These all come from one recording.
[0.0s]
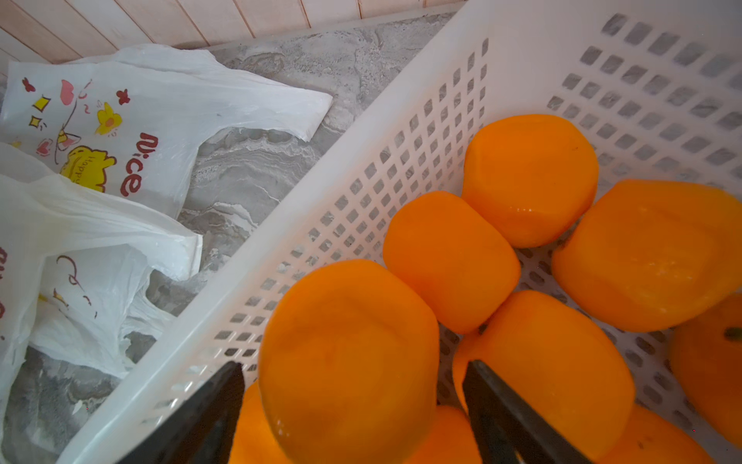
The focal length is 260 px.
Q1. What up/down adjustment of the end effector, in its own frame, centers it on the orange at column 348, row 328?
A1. Up by 1.5cm

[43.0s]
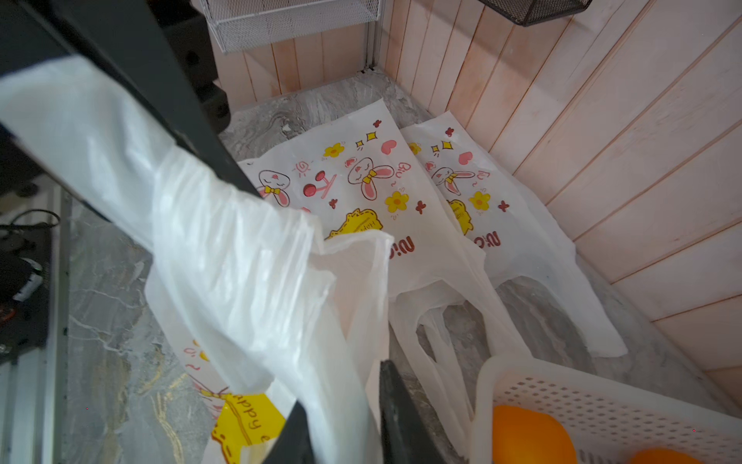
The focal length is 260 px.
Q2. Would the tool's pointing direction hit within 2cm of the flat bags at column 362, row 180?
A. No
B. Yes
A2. A

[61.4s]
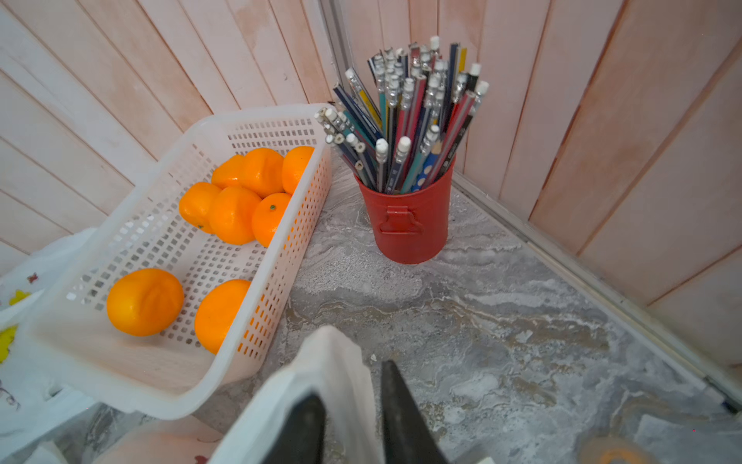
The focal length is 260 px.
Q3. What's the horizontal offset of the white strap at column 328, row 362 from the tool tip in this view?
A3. Left by 1.1cm

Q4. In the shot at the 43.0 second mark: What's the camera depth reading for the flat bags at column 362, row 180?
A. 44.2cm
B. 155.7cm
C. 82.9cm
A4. A

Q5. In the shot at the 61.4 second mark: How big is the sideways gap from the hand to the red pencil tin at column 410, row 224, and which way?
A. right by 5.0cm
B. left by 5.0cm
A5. A

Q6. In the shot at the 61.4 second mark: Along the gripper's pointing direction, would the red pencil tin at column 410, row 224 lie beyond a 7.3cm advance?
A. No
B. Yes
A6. B

